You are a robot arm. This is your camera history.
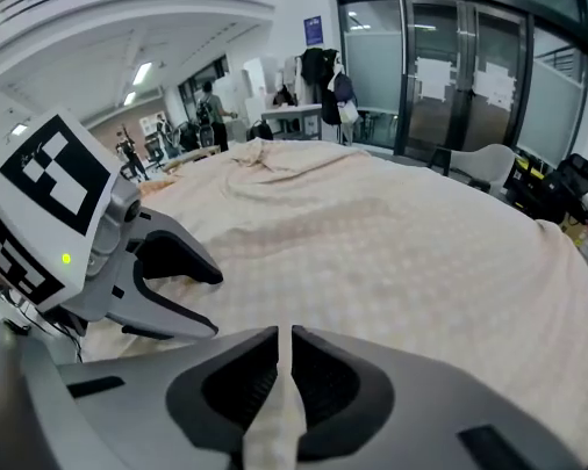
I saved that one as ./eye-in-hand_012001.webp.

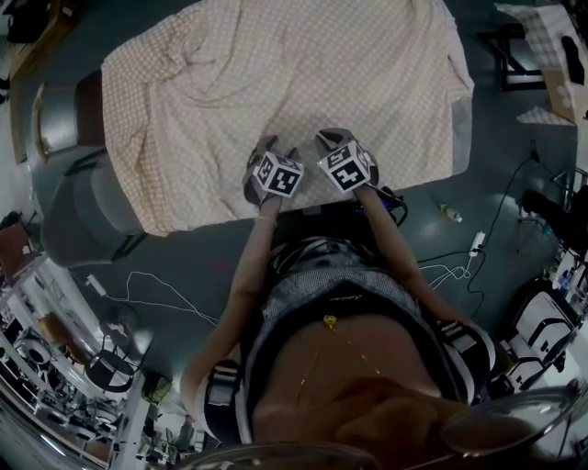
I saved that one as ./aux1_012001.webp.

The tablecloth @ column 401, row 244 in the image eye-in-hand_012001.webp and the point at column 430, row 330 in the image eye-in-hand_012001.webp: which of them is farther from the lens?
the tablecloth @ column 401, row 244 in the image eye-in-hand_012001.webp
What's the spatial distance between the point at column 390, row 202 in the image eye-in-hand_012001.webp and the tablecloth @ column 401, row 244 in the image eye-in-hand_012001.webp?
94 millimeters
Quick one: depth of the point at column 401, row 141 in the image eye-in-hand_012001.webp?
2381 millimeters
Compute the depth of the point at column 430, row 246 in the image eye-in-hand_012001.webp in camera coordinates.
191 millimeters
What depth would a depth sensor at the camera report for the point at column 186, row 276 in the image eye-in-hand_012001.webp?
183 millimeters
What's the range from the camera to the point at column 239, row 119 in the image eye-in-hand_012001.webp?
3107 millimeters
